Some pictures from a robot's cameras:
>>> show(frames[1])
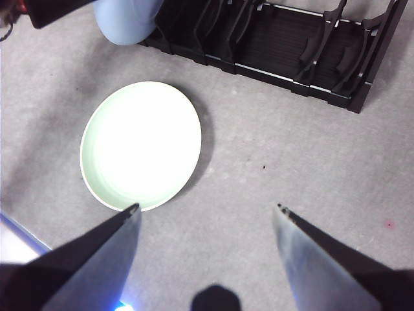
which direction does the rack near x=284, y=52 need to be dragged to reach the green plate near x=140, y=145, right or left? left
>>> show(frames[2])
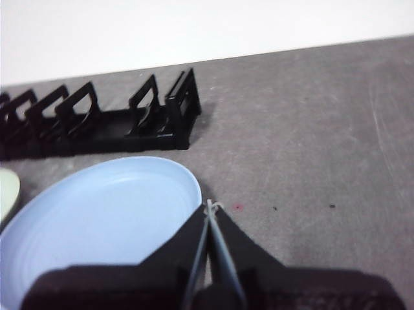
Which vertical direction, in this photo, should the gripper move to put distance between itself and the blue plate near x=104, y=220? up
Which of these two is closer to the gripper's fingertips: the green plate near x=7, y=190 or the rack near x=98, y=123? the green plate
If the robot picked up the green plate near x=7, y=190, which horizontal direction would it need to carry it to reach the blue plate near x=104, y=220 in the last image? right
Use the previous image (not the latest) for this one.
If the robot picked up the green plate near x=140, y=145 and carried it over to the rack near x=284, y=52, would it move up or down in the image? up
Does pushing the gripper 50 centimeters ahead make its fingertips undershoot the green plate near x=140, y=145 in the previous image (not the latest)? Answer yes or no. no
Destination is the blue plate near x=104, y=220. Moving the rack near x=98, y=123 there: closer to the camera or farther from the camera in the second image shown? closer
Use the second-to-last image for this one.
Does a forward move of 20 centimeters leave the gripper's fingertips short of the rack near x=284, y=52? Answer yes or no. yes
